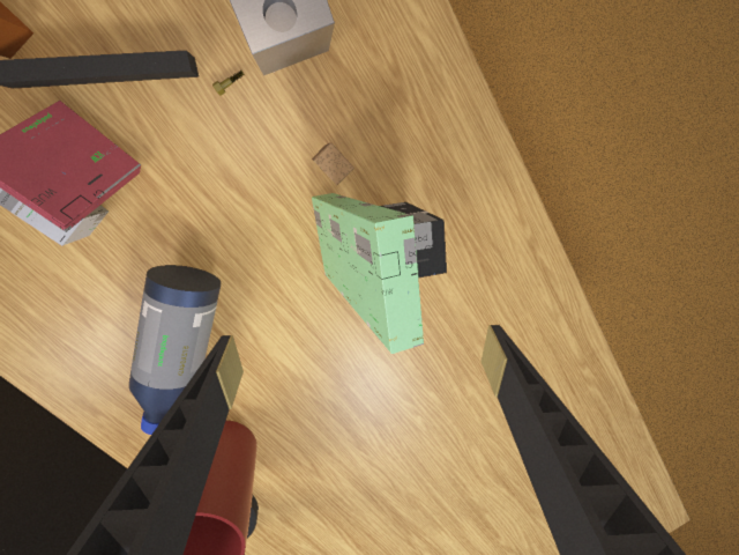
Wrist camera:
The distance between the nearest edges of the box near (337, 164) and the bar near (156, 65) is 11.4 centimeters.
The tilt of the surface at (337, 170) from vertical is 90°.
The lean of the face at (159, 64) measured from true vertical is 90°.
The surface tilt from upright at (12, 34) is 0°.
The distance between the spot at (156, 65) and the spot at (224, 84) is 5.0 centimeters.
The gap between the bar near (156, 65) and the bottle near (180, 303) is 15.5 centimeters.
